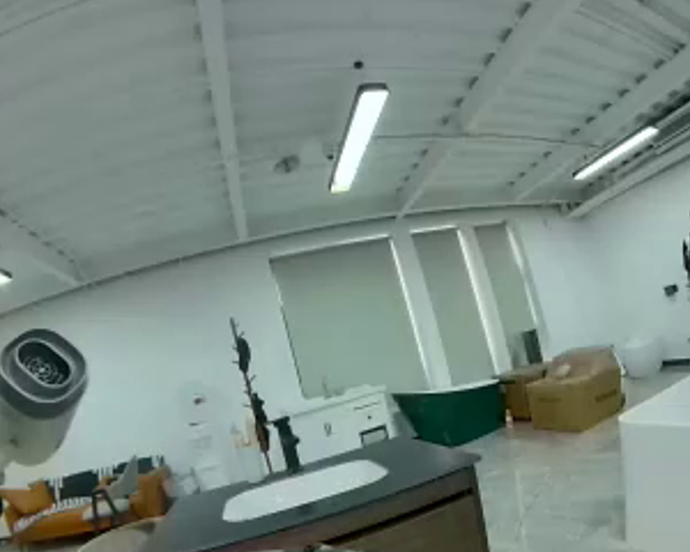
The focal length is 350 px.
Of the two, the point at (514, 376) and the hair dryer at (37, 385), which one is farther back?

point at (514, 376)

